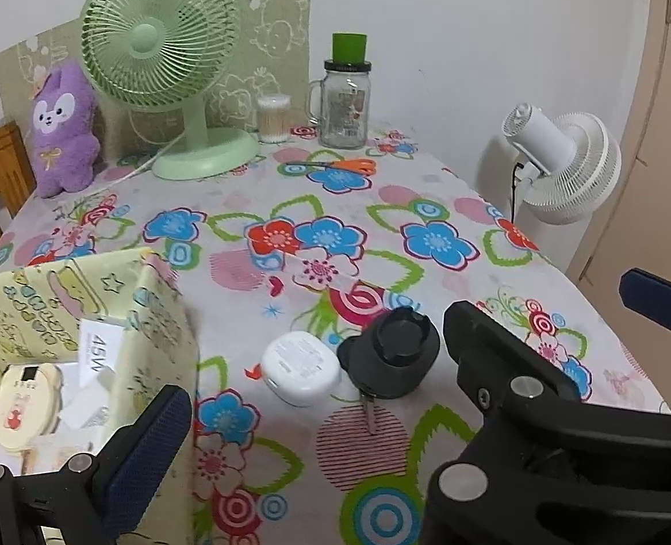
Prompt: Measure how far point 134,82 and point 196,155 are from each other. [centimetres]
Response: Roughly 15.9 centimeters.

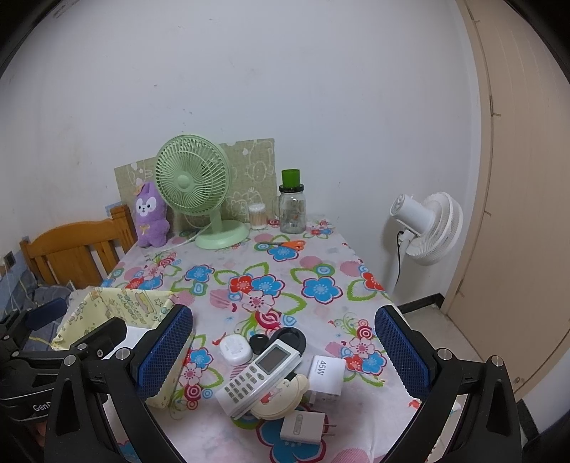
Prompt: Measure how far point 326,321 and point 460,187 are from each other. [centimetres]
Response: Roughly 103.2 centimeters.

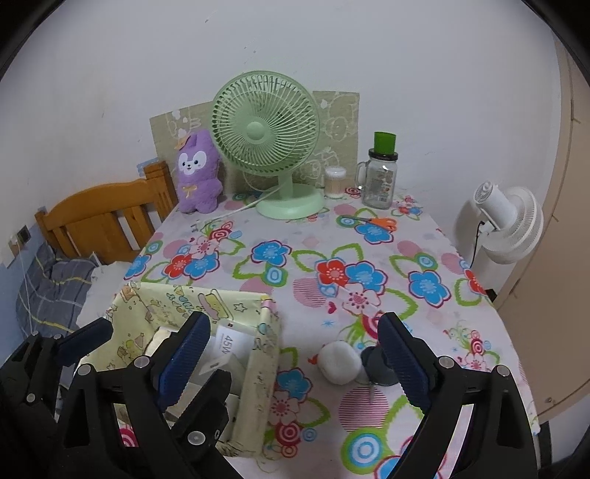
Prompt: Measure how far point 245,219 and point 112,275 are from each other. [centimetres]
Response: Roughly 42.0 centimeters.

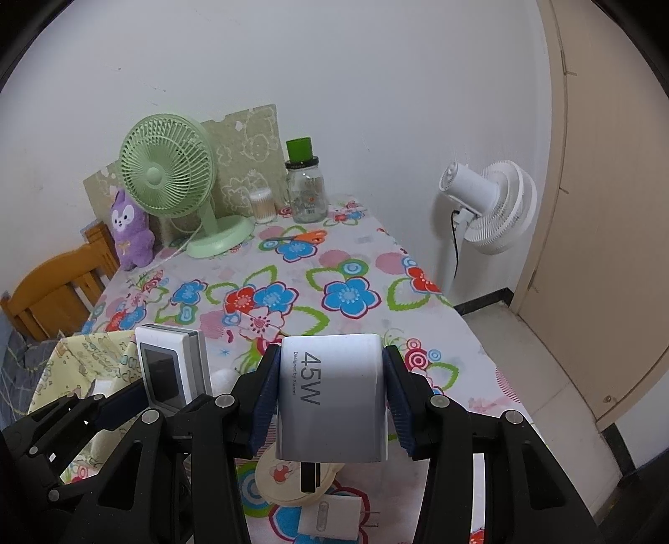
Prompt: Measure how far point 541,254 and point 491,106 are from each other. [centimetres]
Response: Roughly 70.2 centimeters.

